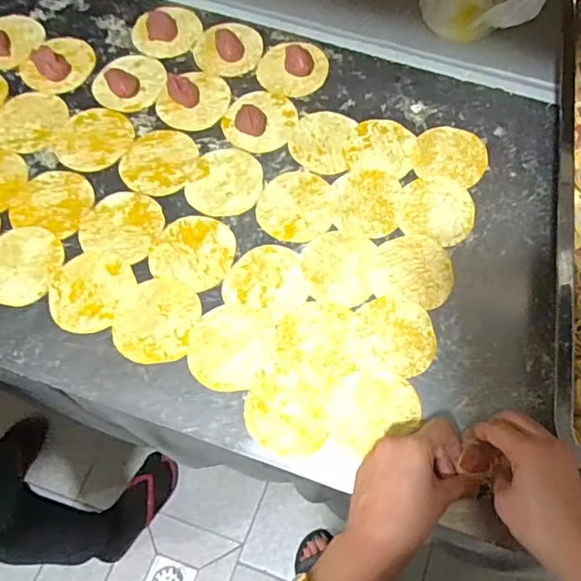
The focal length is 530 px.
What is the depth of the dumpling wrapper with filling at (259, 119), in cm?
60.4
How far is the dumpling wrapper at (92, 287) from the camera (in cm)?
52.6
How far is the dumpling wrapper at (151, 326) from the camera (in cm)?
51.5
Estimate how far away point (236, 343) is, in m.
0.506
